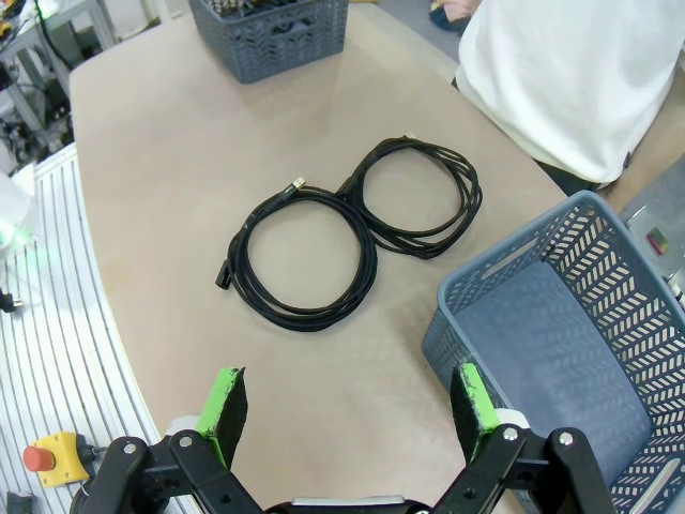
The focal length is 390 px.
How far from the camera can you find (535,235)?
339 millimetres

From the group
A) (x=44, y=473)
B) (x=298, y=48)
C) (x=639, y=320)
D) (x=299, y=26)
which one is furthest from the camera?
(x=298, y=48)

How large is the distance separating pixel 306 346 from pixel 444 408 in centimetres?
15.6

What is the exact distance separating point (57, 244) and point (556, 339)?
819mm

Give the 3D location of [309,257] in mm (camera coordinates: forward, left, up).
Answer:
(438, 37, 9)

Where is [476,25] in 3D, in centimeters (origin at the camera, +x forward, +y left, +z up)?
(48.8, -20.6, 36.9)

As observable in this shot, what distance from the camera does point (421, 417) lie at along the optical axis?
0.362m

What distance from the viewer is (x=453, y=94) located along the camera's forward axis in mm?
573

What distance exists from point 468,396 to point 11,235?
2.830 ft

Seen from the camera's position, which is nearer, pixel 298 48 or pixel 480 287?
pixel 480 287

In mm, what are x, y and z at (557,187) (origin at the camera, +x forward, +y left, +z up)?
(494, -311, 113)

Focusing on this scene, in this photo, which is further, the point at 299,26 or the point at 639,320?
the point at 299,26

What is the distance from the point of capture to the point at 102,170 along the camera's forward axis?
49.9 cm

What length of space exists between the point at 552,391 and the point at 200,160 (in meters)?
0.534

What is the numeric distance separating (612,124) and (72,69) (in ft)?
7.394

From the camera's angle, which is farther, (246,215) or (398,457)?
(246,215)

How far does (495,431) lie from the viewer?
0.312 feet

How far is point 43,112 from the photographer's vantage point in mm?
1428

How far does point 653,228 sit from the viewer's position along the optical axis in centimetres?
105.4

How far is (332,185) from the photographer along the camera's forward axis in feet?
1.586

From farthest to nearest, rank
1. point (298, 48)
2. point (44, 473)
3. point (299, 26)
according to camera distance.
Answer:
1. point (298, 48)
2. point (299, 26)
3. point (44, 473)

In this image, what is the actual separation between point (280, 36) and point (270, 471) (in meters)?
0.588

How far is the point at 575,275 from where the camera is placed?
0.402 metres
